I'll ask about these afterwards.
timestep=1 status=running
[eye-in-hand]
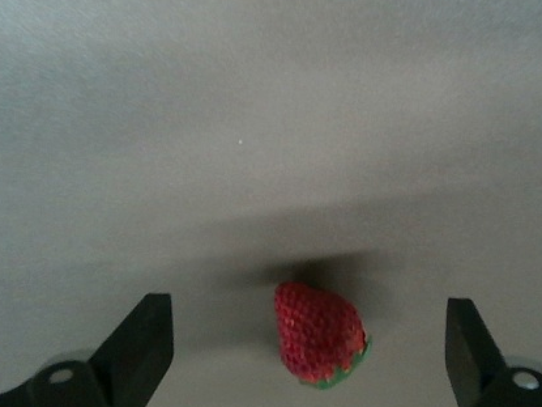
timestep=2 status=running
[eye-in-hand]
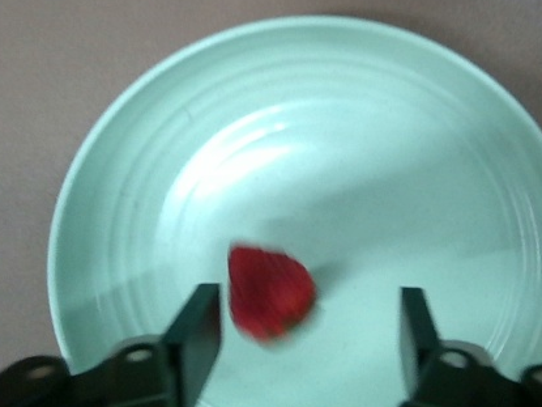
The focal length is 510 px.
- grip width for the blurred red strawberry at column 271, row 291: 1.2 in
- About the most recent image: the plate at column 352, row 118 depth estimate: 7.8 in
